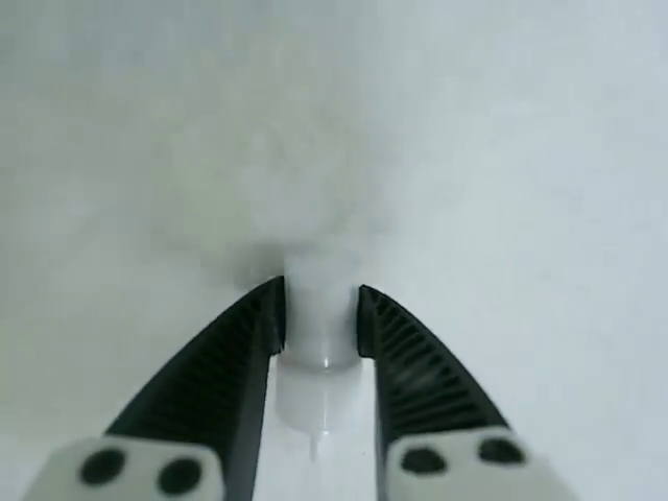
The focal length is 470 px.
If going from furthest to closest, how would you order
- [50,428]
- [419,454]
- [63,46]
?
[50,428] → [63,46] → [419,454]

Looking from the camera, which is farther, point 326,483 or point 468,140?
point 326,483

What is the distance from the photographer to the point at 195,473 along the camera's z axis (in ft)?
0.25

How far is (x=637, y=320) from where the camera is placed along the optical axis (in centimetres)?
17.0

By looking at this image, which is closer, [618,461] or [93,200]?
[93,200]

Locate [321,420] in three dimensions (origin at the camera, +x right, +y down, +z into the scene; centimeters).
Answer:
(-0.6, 4.9, 13.8)

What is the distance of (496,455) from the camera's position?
8.0 cm

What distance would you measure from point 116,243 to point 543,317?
13.9cm

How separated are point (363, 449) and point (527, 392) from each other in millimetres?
64

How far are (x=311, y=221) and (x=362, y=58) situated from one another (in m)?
0.05

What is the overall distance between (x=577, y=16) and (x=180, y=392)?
0.460 ft

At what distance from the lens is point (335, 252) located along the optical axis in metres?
0.15

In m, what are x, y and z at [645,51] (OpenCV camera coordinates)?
(0.089, -0.058, 0.137)

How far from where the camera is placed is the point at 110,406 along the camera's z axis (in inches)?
6.01

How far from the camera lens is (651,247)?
0.16m

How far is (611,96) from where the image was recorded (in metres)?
0.14

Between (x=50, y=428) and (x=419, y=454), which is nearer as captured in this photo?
(x=419, y=454)

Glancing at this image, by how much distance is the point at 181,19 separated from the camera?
0.394ft

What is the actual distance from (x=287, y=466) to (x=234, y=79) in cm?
13.1

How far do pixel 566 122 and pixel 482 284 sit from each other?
0.181 ft

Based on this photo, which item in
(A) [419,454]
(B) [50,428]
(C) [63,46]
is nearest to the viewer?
(A) [419,454]

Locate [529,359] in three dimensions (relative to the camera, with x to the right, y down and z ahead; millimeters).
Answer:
(67, 39, 168)

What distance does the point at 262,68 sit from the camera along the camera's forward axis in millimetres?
126
